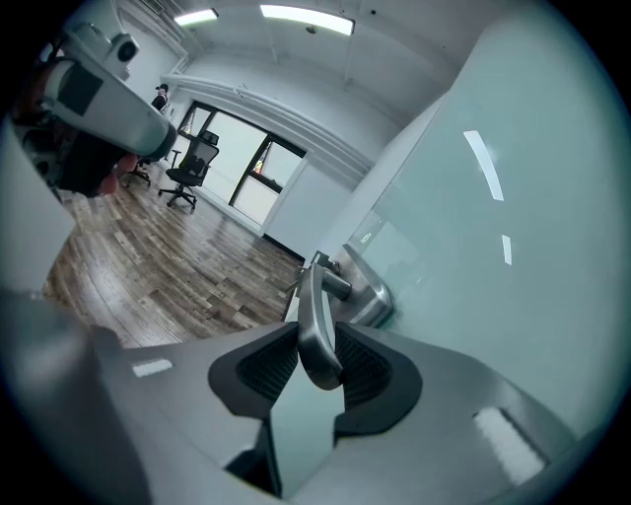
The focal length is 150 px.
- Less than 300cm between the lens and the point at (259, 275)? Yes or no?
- Yes
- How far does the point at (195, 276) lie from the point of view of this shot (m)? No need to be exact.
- 1.07m
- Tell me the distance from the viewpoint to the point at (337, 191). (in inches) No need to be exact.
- 92in
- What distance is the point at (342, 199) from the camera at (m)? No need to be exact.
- 2.37m
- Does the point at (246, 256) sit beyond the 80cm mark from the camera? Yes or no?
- Yes
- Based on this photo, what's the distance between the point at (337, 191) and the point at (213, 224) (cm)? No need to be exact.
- 199cm
